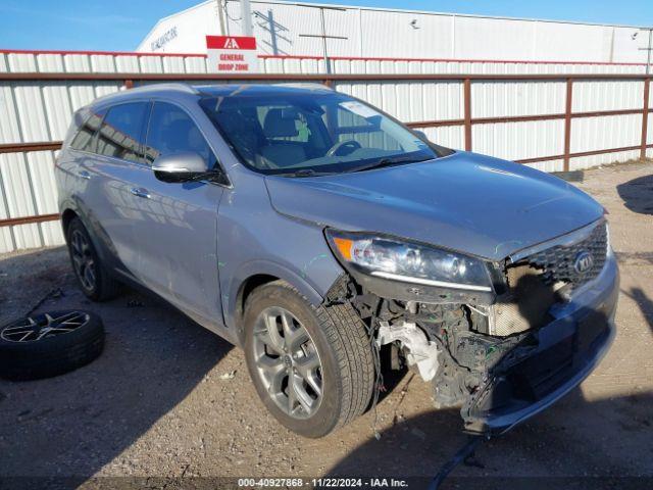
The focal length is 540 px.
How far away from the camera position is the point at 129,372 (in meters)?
3.77

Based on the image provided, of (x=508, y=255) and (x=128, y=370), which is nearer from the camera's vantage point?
(x=508, y=255)

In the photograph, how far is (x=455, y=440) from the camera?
279 centimetres

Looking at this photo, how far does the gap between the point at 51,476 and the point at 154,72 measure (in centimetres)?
727

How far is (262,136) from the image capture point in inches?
129

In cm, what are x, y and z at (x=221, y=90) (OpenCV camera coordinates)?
(-71, -106, 370)

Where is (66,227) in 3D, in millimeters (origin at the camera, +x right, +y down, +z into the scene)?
(-2485, -171, 5184)

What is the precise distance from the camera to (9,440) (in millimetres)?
3010

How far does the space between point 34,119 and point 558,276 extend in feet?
24.5

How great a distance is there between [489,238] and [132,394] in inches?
97.0

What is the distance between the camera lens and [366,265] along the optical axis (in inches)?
91.6

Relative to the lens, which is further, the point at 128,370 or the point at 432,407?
the point at 128,370

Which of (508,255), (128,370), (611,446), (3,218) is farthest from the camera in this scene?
(3,218)

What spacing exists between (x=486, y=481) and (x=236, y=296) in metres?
1.55

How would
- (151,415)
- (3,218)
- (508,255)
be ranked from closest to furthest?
(508,255) < (151,415) < (3,218)

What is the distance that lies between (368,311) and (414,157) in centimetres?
135

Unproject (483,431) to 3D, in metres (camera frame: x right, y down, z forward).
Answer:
(0.66, 0.79, 2.30)

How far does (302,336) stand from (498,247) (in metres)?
1.04

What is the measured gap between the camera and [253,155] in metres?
3.09

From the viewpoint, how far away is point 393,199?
2.56 metres

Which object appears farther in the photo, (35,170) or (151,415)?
(35,170)

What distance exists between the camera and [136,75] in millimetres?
8094

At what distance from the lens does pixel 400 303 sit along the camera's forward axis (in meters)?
2.47
